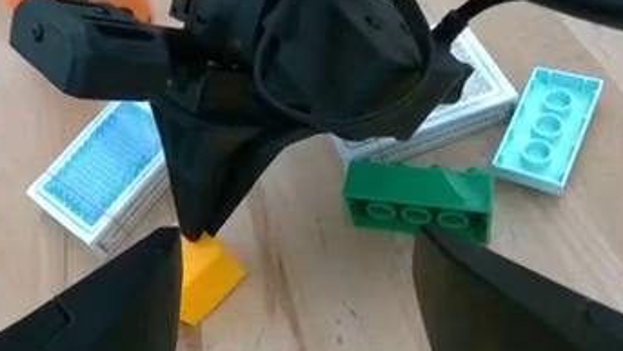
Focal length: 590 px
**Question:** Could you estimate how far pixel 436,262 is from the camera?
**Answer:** 9.9 cm.

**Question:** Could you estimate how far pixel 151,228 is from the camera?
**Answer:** 32.0 cm.

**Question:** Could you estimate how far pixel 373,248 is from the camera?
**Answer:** 29.1 cm.

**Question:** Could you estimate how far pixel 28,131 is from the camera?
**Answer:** 38.4 cm.

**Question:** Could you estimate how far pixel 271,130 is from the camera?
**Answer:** 24.2 cm.

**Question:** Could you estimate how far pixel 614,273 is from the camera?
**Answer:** 26.3 cm.

